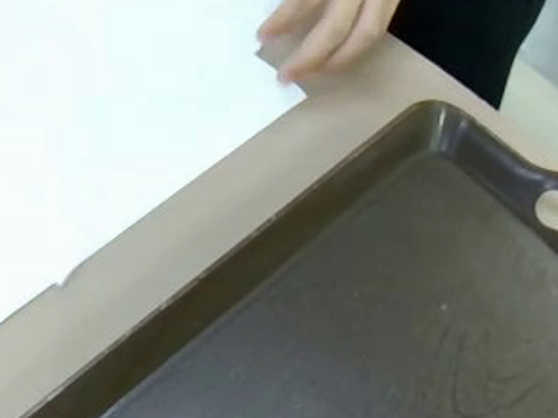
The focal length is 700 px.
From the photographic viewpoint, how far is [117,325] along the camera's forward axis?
0.402 m

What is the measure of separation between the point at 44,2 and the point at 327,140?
0.846ft

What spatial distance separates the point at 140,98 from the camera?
1.637ft

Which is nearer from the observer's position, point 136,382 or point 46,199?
point 136,382

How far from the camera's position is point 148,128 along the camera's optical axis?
0.482 meters

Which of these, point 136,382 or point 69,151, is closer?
point 136,382

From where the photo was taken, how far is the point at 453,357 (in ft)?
1.251

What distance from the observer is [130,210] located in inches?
17.50

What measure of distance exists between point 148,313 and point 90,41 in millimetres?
253

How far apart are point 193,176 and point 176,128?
44 mm

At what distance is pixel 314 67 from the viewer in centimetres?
44.8

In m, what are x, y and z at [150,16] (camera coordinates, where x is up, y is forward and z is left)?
(0.154, 0.531, 0.097)

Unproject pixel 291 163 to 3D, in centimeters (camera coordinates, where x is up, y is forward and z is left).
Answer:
(3.0, 45.9, -0.9)

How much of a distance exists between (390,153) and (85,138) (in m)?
0.212

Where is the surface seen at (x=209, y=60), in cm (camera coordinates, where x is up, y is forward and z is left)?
(11.3, 51.6, 5.0)

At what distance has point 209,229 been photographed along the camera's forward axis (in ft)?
1.424

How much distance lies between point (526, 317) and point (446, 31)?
377 mm

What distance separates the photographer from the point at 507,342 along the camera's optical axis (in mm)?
385

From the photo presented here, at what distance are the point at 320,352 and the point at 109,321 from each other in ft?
0.415

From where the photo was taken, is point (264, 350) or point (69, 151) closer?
point (264, 350)

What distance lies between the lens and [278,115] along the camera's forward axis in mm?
482
